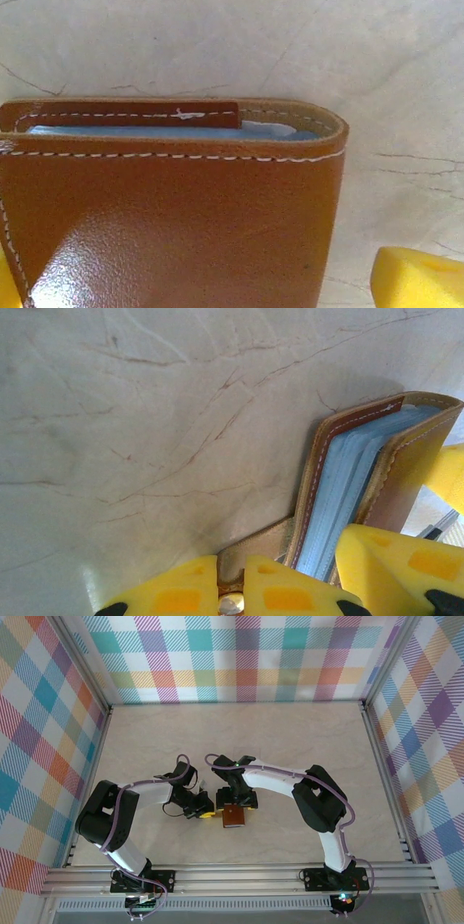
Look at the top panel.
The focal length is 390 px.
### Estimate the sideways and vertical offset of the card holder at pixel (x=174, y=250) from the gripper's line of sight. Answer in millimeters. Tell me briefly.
5 mm to the left and 13 mm up, roughly.

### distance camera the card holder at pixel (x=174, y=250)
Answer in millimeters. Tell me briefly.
Roughly 81 mm.

